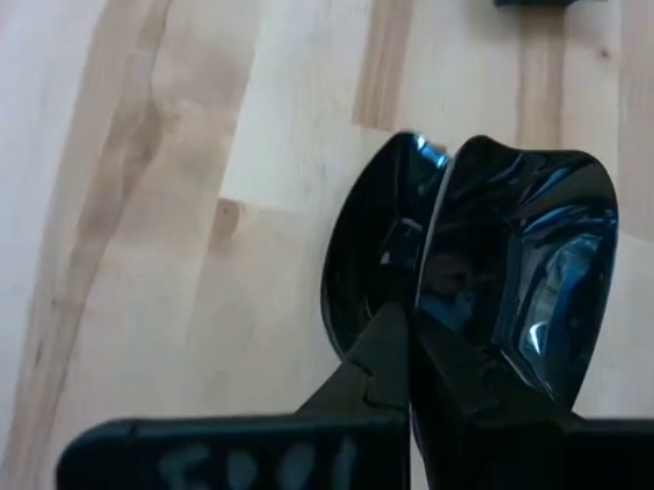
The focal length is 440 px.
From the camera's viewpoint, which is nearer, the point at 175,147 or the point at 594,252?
the point at 594,252

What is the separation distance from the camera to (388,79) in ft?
0.630

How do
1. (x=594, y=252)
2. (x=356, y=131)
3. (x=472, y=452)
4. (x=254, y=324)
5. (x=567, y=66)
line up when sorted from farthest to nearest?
(x=567, y=66) → (x=356, y=131) → (x=254, y=324) → (x=594, y=252) → (x=472, y=452)

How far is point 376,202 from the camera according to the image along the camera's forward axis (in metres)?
0.145

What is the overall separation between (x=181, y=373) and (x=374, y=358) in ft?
0.341

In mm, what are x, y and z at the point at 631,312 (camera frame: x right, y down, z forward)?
(137, 30, 184)

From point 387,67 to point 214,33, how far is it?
0.073 meters

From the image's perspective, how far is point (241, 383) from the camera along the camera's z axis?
159mm

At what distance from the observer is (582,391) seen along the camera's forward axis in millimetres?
174

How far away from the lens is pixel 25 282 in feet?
0.518

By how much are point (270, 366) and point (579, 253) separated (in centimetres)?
11.0

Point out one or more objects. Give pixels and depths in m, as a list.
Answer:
- glossy black mini plate (504, 259): 0.117 m

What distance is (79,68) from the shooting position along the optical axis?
17.5 cm

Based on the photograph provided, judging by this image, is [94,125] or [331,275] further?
[94,125]

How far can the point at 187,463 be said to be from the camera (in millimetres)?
37

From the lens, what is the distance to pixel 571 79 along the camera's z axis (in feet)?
0.673

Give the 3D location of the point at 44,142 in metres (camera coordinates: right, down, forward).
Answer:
(-0.101, -0.037, 0.168)

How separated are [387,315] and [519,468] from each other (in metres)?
0.054
